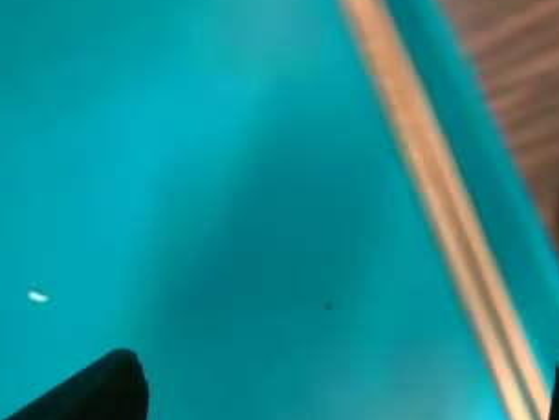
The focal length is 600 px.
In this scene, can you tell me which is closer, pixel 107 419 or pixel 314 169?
pixel 107 419

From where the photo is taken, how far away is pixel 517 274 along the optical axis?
206 mm

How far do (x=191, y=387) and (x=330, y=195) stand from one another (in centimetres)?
8.4

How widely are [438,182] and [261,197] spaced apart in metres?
0.06

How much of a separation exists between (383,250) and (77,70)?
0.12 meters

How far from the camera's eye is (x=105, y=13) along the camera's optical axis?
0.20 meters

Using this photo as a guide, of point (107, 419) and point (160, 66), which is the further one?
point (160, 66)

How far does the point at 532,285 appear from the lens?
0.674ft

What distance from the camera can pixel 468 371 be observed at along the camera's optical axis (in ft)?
0.70

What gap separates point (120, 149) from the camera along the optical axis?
0.676 ft

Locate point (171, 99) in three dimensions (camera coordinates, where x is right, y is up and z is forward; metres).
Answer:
(-0.035, 0.037, 0.203)

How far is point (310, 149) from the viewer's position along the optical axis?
0.667 feet

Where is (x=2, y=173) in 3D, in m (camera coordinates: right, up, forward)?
(-0.091, 0.013, 0.209)

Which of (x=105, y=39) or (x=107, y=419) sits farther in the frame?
(x=105, y=39)

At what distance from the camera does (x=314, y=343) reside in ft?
0.70

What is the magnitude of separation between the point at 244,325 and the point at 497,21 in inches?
5.45

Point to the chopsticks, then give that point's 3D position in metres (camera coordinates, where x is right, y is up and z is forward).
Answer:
(438, 189), at (0.055, 0.007, 0.202)

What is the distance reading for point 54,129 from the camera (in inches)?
8.11
